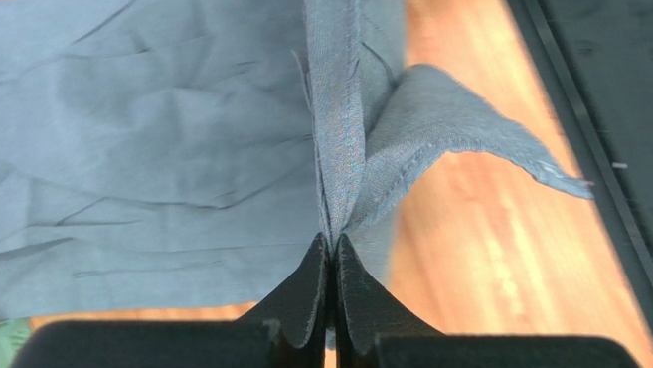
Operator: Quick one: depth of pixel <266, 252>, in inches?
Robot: It's about 12.7 inches away.
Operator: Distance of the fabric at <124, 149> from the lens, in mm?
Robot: That's 327 millimeters.
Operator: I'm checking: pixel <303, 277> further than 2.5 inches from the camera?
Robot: Yes
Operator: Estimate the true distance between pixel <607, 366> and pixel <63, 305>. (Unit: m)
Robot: 0.418 meters
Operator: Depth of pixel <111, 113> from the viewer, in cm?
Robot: The camera is 32.9 centimeters from pixel <111, 113>.
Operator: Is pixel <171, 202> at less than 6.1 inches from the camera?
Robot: No
